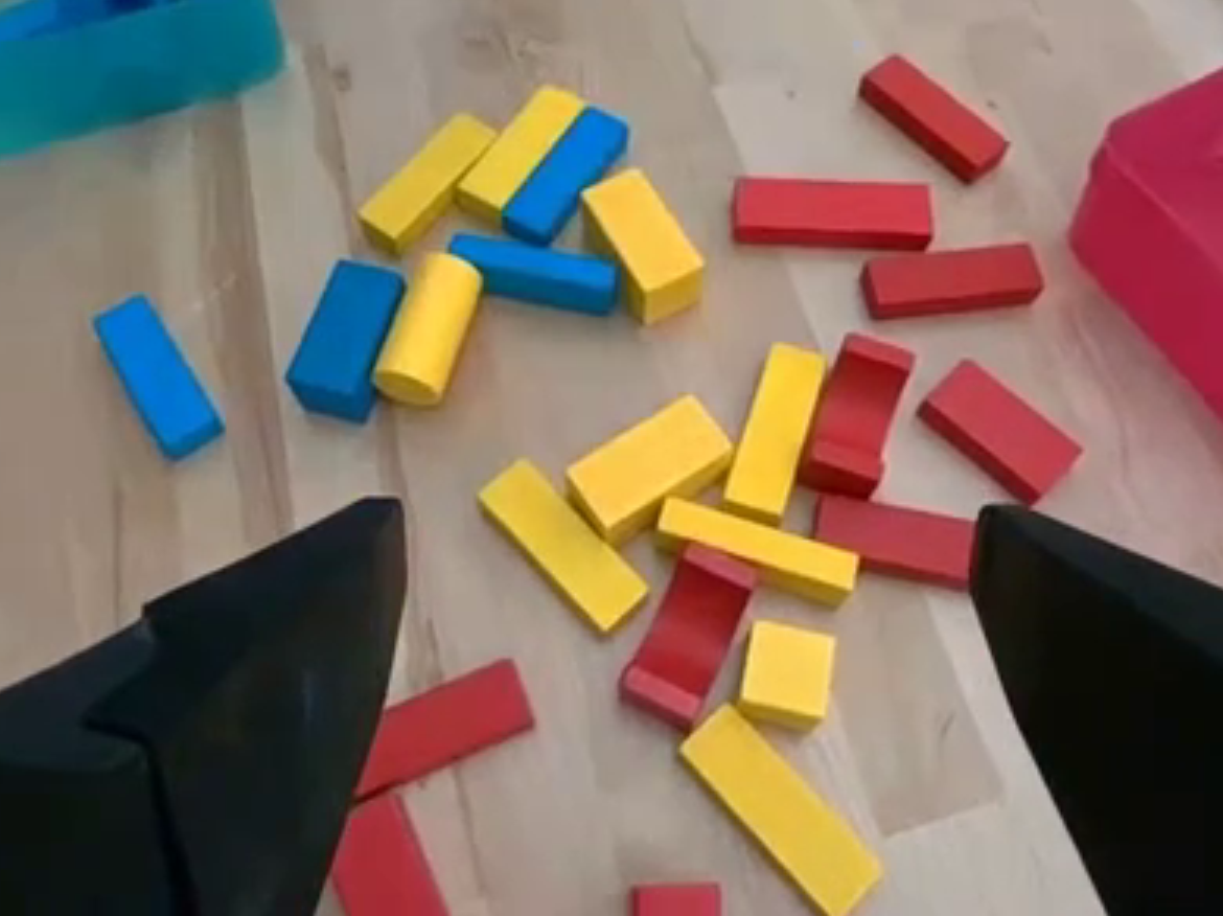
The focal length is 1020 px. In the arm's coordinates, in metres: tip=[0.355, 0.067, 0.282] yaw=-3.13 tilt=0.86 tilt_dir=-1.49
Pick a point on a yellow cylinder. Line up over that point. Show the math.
Yellow cylinder: pixel (431, 324)
Going straight down, the gripper lands at: (696, 801)
Gap right in the picture ≈ -0.104 m
Gap up in the picture ≈ 0.183 m
Picture right, in the arm's axes = (cos(yaw), sin(yaw)) = (cos(-3.13), sin(-3.13)) = (-1.000, -0.012)
Picture up, in the arm's axes = (-sin(yaw), cos(yaw)) = (0.012, -1.000)
Move = gap right × picture right + gap up × picture up = -0.104 × (-1.000, -0.012) + 0.183 × (0.012, -1.000) = (0.106, -0.182) m
Target = tip + move = (0.355, 0.067) + (0.106, -0.182) = (0.461, -0.115) m
Distance to move = √(0.106² + (-0.182)²) = 0.211 m
Lined up to begin with (within 0.02 m)? 0.211 ≥ 0.02, so no
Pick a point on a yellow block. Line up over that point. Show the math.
Yellow block: pixel (578, 559)
Going straight down, the gripper lands at: (696, 801)
Gap right in the picture ≈ -0.042 m
Gap up in the picture ≈ 0.085 m
Picture right, in the arm's axes = (cos(yaw), sin(yaw)) = (cos(-3.13), sin(-3.13)) = (-1.000, -0.012)
Picture up, in the arm's axes = (-sin(yaw), cos(yaw)) = (0.012, -1.000)
Move = gap right × picture right + gap up × picture up = -0.042 × (-1.000, -0.012) + 0.085 × (0.012, -1.000) = (0.043, -0.084) m
Target = tip + move = (0.355, 0.067) + (0.043, -0.084) = (0.398, -0.017) m
Distance to move = √(0.043² + (-0.084)²) = 0.094 m
Lined up to begin with (within 0.02 m)? 0.094 ≥ 0.02, so no
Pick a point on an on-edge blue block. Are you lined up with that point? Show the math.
On-edge blue block: pixel (550, 277)
Going straight down, the gripper lands at: (696, 801)
Gap right in the picture ≈ -0.055 m
Gap up in the picture ≈ 0.209 m
Picture right, in the arm's axes = (cos(yaw), sin(yaw)) = (cos(-3.13), sin(-3.13)) = (-1.000, -0.012)
Picture up, in the arm's axes = (-sin(yaw), cos(yaw)) = (0.012, -1.000)
Move = gap right × picture right + gap up × picture up = -0.055 × (-1.000, -0.012) + 0.209 × (0.012, -1.000) = (0.058, -0.208) m
Target = tip + move = (0.355, 0.067) + (0.058, -0.208) = (0.413, -0.141) m
Distance to move = √(0.058² + (-0.208)²) = 0.216 m
Lined up (within 0.02 m)? 0.216 ≥ 0.02, so no
